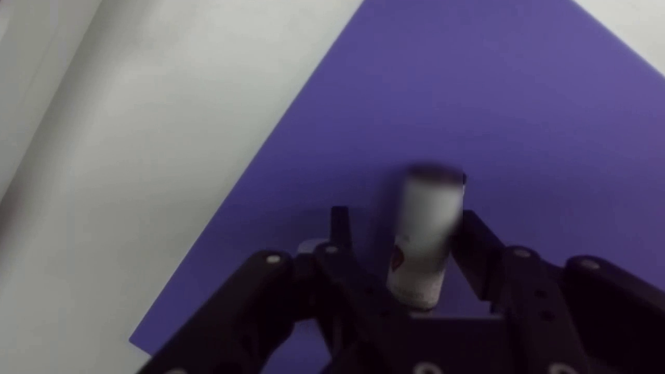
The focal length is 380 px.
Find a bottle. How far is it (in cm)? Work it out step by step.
Position in the image: (423, 249)
Endpoints: (395, 232), (449, 243)
Apparent size = √((449 − 395)² + (243 − 232)²) = 55 px
Physical size ≈ 2.4 cm
Distance from the camera = focal length × physical size / apparent size = 380 × 2.4 / 55 = 16.6 cm
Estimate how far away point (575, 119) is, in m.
0.165
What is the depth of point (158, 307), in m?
0.208
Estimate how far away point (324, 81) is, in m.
0.171
